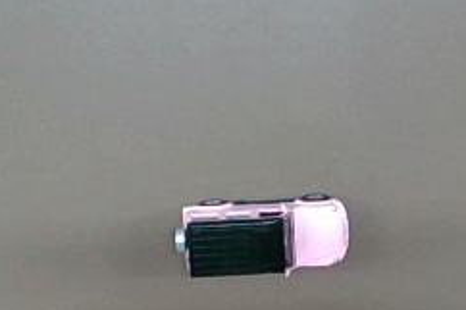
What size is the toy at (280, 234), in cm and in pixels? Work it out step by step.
Actual span ≈ 12.9 cm
Endpoints: (174, 241), (347, 231)
Span in the image = sqrt((347 - 174)^2 + (241 - 231)^2) = 173 px
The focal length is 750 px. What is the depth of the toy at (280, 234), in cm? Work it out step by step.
Depth = focal length * actual span / span in the image = 750 * 12.9 / 173 = 55.9 cm
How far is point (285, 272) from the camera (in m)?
0.551
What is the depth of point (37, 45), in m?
0.567
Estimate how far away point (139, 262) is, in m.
0.596
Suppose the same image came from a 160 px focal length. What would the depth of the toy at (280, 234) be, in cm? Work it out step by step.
Depth = focal length * actual span / span in the image = 160 * 12.9 / 173 = 11.9 cm
